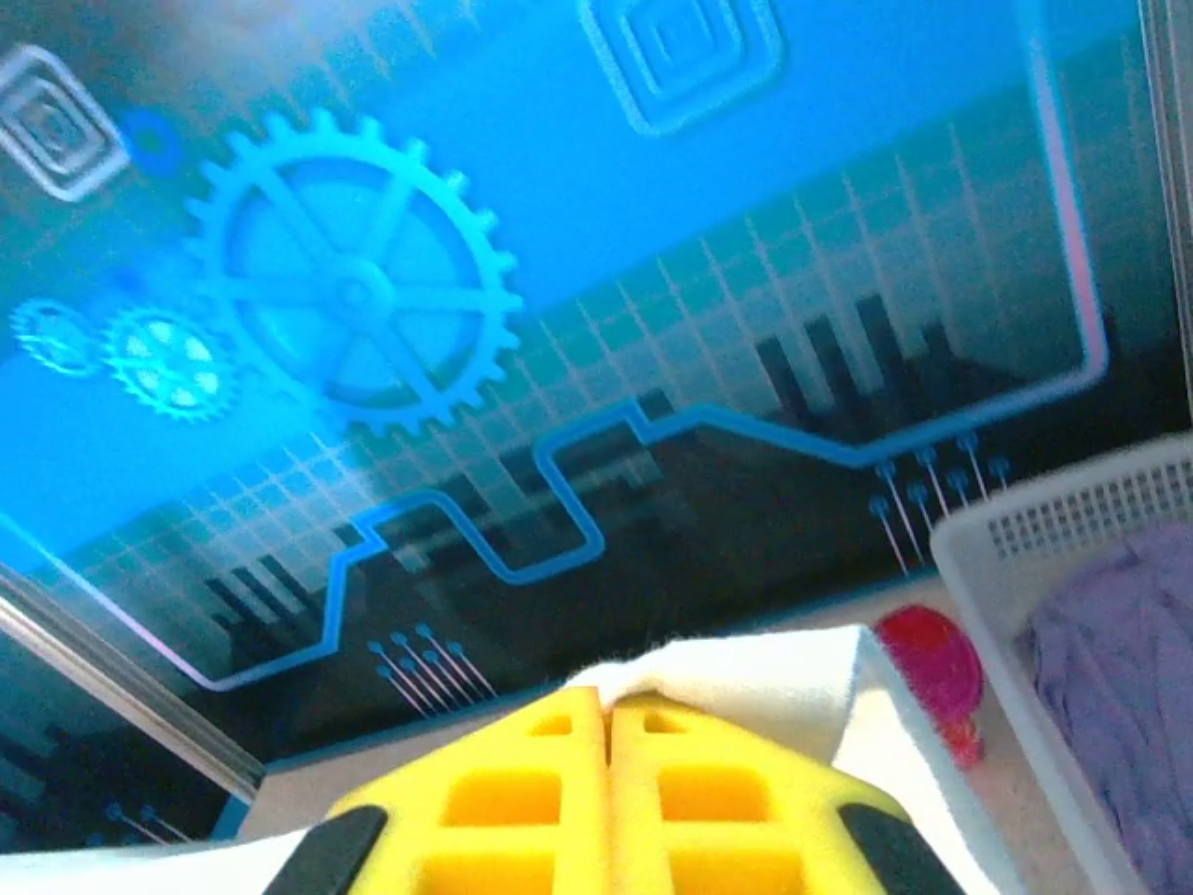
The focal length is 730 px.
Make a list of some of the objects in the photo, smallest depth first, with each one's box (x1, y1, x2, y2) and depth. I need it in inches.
1. red plastic object: [874, 604, 984, 766], 20.4 in
2. purple cloth: [1025, 526, 1193, 895], 21.4 in
3. white plastic basket: [932, 436, 1193, 895], 24.0 in

